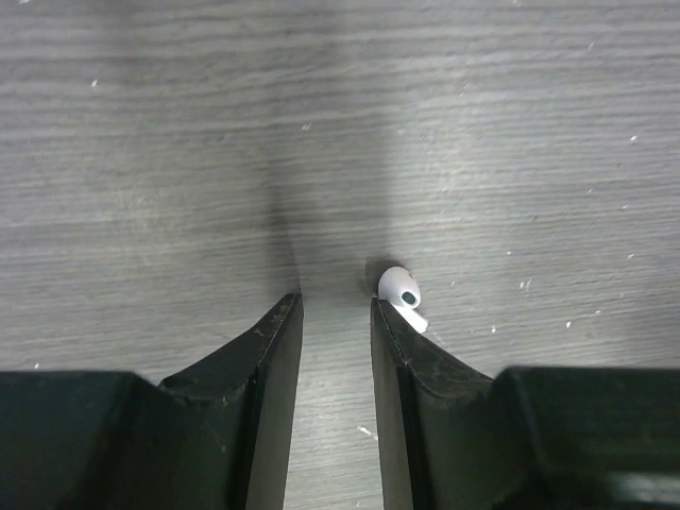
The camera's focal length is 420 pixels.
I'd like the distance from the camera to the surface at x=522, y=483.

36 mm

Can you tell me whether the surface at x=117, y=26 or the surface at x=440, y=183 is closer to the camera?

the surface at x=117, y=26

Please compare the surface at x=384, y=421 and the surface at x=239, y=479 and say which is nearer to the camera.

the surface at x=239, y=479

